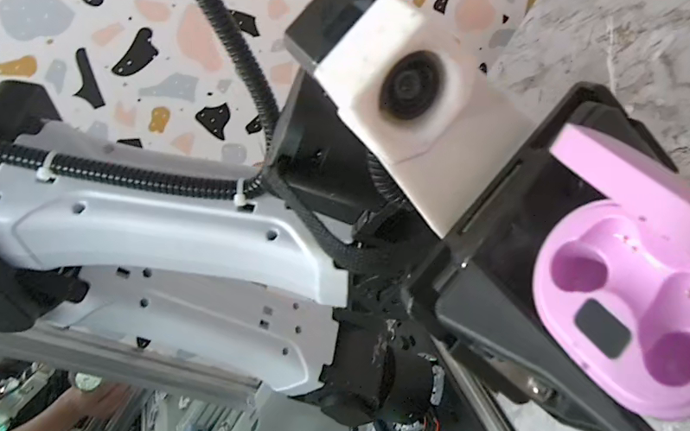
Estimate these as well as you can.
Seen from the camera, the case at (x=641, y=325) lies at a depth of 5.0 in.
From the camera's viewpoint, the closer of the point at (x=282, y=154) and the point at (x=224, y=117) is the point at (x=282, y=154).
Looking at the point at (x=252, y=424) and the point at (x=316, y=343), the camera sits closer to the point at (x=316, y=343).
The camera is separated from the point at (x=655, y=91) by 19.6 in.
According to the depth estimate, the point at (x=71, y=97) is 28.7 in from the camera.
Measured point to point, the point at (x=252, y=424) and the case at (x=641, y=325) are 32.2 in apart.
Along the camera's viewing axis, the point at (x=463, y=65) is 6.0 in out.
